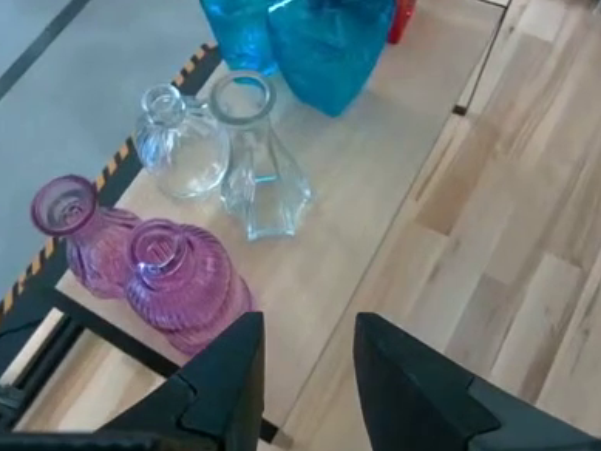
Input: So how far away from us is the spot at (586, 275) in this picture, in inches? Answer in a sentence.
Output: The depth of the spot at (586, 275) is 19.5 inches.
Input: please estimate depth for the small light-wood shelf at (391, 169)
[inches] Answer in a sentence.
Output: Measured from the camera, the small light-wood shelf at (391, 169) is 15.3 inches away.
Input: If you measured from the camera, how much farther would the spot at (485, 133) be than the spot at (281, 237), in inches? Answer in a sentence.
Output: Measured from the camera, the spot at (485, 133) sits behind the spot at (281, 237) by 7.9 inches.
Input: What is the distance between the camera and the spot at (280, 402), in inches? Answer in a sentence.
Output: The z-distance from the camera to the spot at (280, 402) is 12.6 inches.
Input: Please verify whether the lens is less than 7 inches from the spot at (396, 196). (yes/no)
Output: No.
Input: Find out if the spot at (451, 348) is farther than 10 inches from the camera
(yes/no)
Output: Yes.
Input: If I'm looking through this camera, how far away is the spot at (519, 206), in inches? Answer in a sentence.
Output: From where the picture was taken, the spot at (519, 206) is about 20.9 inches away.
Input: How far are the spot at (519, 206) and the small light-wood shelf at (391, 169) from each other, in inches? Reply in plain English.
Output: Straight-line distance, the spot at (519, 206) to the small light-wood shelf at (391, 169): 8.4 inches.
